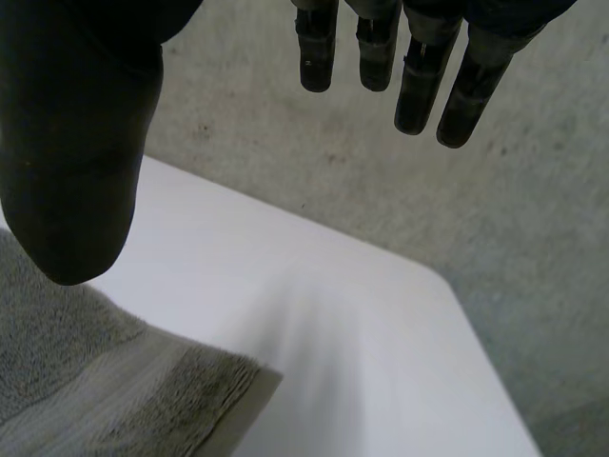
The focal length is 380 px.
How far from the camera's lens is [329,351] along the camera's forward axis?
318mm

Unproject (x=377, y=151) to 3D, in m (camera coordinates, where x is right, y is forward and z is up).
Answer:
(0.115, 0.567, 0.111)

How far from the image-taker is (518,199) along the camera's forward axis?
56.9 cm

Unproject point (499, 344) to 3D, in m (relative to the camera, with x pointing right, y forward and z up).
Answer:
(0.349, 0.656, -0.209)

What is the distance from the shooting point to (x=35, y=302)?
0.25 meters

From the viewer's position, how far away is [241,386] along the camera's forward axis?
0.25 metres

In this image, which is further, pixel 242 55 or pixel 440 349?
pixel 242 55

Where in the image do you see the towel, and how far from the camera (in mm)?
(113, 382), 224 mm

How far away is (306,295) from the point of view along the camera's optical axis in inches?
15.36

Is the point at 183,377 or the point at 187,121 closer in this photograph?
the point at 183,377

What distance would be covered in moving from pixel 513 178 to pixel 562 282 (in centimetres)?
20.1

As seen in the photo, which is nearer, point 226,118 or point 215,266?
point 215,266

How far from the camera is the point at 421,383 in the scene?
1.063 feet

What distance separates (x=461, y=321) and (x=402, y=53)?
36.9cm

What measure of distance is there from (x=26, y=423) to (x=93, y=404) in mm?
30

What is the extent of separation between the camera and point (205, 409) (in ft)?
0.75

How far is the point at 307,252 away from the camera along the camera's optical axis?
19.37 inches

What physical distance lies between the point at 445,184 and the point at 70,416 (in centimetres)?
53.5
